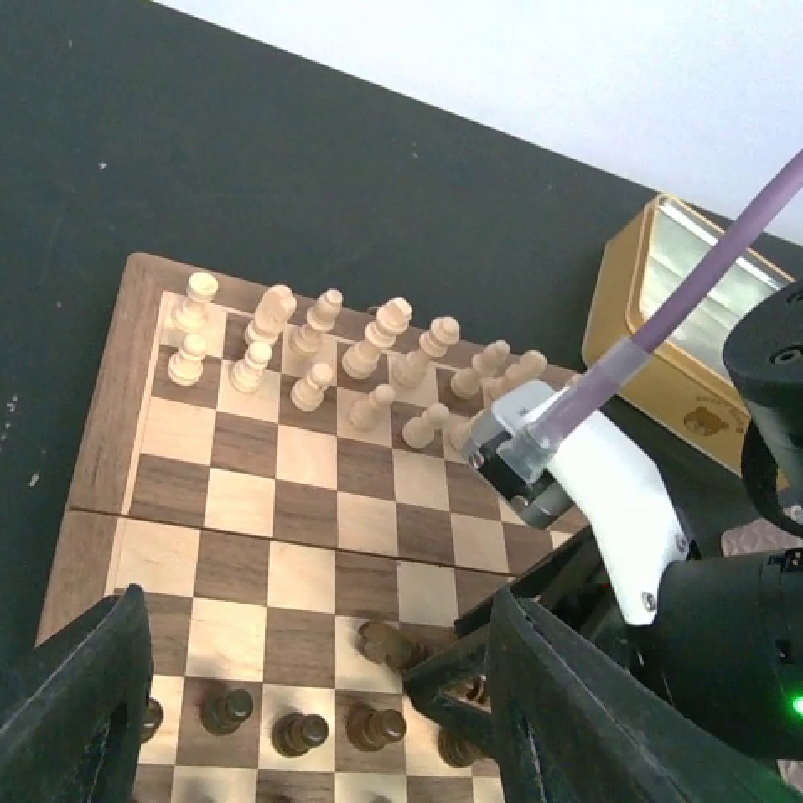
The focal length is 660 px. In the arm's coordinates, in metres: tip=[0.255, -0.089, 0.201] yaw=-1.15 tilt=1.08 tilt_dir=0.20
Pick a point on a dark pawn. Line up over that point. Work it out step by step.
Dark pawn: at (299, 731)
Going straight down, the gripper lands at: (123, 757)
Offset right in the picture: about 0.053 m
Offset up in the picture: about 0.008 m
Picture right, in the arm's axes = (cos(yaw), sin(yaw)) = (cos(-1.15), sin(-1.15)) = (0.408, -0.913)
Picture up, in the arm's axes = (-sin(yaw), cos(yaw)) = (0.913, 0.408)
Move = offset right * picture right + offset up * picture up = 0.053 * (0.408, -0.913) + 0.008 * (0.913, 0.408) = (0.029, -0.045) m
New position = tip + move = (0.255, -0.089) + (0.029, -0.045) = (0.284, -0.134) m
Distance to move = sqrt(0.029^2 + (-0.045)^2) = 0.054 m
Lined up to begin with (within 0.02 m)? 0.054 >= 0.02, so no
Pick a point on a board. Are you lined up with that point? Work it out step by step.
Board: at (272, 527)
Going straight down, the gripper lands at: (123, 757)
Offset right in the picture: about 0.045 m
Offset up in the picture: about 0.091 m
Picture right, in the arm's axes = (cos(yaw), sin(yaw)) = (cos(-1.15), sin(-1.15)) = (0.408, -0.913)
Picture up, in the arm's axes = (-sin(yaw), cos(yaw)) = (0.913, 0.408)
Move = offset right * picture right + offset up * picture up = 0.045 * (0.408, -0.913) + 0.091 * (0.913, 0.408) = (0.101, -0.004) m
New position = tip + move = (0.255, -0.089) + (0.101, -0.004) = (0.356, -0.093) m
Distance to move = sqrt(0.101^2 + (-0.004)^2) = 0.101 m
Lined up (within 0.02 m)? 0.101 >= 0.02, so no
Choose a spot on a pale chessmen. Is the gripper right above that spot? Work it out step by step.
Pale chessmen: at (391, 321)
Going straight down, the gripper lands at: (123, 757)
Offset right in the picture: about 0.083 m
Offset up in the picture: about 0.184 m
Picture right, in the arm's axes = (cos(yaw), sin(yaw)) = (cos(-1.15), sin(-1.15)) = (0.408, -0.913)
Picture up, in the arm's axes = (-sin(yaw), cos(yaw)) = (0.913, 0.408)
Move = offset right * picture right + offset up * picture up = 0.083 * (0.408, -0.913) + 0.184 * (0.913, 0.408) = (0.202, -0.001) m
New position = tip + move = (0.255, -0.089) + (0.202, -0.001) = (0.457, -0.090) m
Distance to move = sqrt(0.202^2 + (-0.001)^2) = 0.202 m
Lined up (within 0.02 m)? 0.202 >= 0.02, so no
